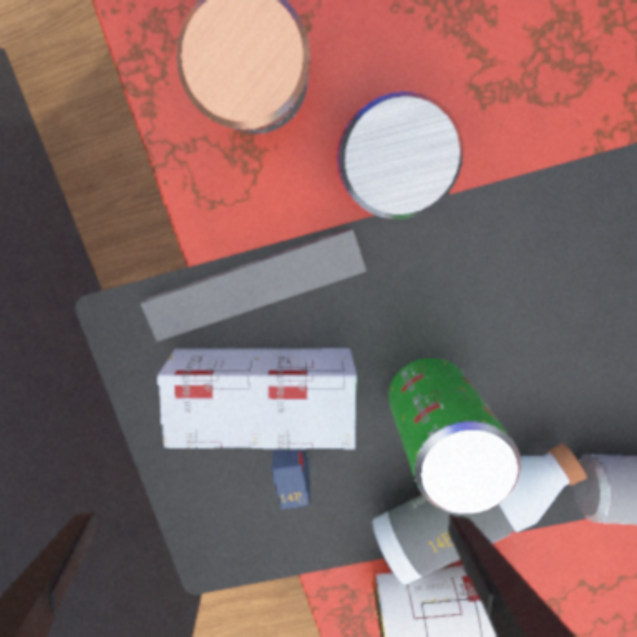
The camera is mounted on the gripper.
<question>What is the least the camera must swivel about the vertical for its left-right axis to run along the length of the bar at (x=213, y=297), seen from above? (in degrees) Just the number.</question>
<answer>18</answer>
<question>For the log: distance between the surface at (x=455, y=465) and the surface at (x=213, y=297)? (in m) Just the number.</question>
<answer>0.213</answer>
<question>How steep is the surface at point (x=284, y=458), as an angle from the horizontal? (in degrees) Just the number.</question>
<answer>89</answer>
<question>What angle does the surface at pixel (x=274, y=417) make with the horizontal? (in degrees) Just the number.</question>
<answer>0</answer>
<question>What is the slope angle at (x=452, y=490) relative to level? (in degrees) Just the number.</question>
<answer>0</answer>
